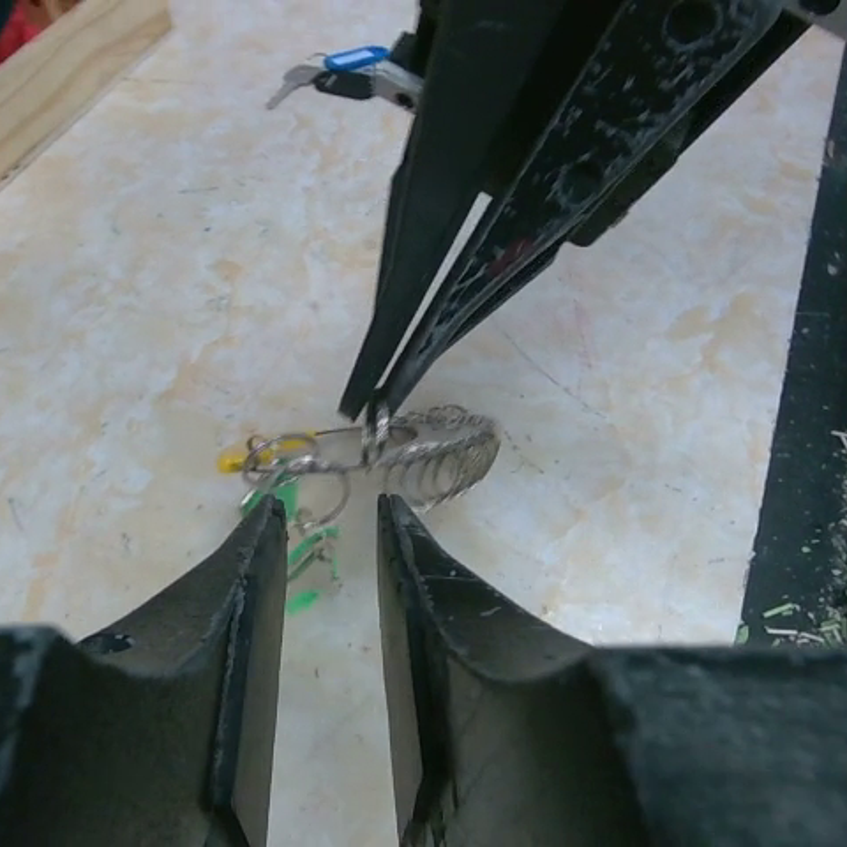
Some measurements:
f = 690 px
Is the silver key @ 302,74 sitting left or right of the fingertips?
Left
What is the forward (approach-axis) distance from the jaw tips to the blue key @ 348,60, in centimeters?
Around 42.4 cm
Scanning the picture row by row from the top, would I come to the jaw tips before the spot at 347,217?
No
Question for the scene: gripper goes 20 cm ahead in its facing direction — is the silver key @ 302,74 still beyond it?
Yes
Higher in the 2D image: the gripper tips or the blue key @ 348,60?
The blue key @ 348,60
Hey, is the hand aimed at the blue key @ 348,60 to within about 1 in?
No
